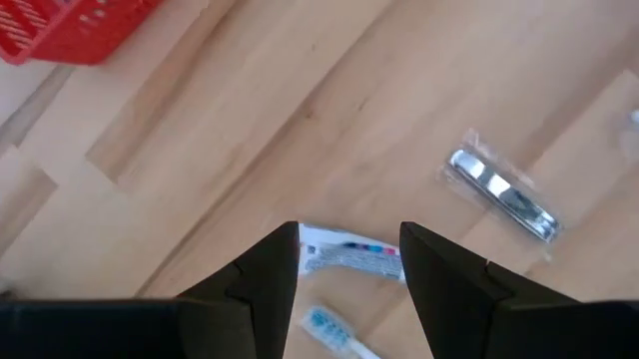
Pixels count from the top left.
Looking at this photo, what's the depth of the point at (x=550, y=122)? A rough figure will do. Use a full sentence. The point at (x=550, y=122) appears at a camera distance of 20 centimetres.
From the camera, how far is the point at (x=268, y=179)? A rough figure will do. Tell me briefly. The point at (x=268, y=179) sits 22 centimetres from the camera.
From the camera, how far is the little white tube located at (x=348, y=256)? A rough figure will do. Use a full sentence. The estimated depth of the little white tube located at (x=348, y=256) from the camera is 20 centimetres.
